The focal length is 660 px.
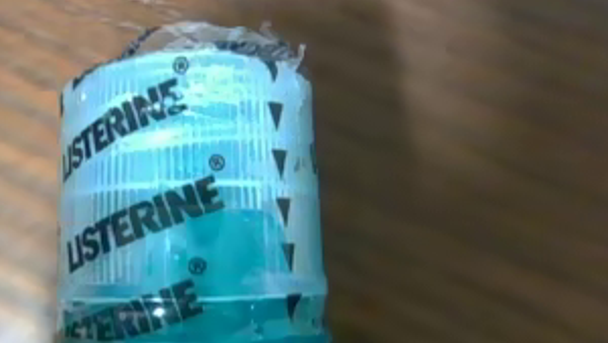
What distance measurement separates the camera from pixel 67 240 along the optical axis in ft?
0.253

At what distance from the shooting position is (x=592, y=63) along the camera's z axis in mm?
128

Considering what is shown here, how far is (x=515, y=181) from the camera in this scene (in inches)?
4.93

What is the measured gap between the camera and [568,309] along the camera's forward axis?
124 millimetres

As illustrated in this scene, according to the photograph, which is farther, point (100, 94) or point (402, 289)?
point (402, 289)

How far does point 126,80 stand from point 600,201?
0.293 ft

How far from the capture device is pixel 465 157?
0.125m

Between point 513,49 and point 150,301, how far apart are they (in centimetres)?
8.6

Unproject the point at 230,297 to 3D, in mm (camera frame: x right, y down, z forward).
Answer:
(-8, 14, 71)

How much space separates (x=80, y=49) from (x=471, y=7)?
7.2cm

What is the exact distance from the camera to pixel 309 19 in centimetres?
12.4

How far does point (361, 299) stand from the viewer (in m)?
0.121

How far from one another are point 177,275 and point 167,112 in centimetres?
1.9

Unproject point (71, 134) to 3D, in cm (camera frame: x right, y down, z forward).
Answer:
(-2.9, -0.5, 8.0)

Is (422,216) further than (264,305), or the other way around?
(422,216)

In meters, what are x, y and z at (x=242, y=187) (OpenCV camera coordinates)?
(-0.007, 0.002, 0.075)

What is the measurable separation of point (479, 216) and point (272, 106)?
0.191 feet

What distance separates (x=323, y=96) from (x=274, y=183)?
48 mm

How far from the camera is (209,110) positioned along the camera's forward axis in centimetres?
7.6

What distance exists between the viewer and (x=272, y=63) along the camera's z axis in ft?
0.268

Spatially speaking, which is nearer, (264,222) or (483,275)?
(264,222)
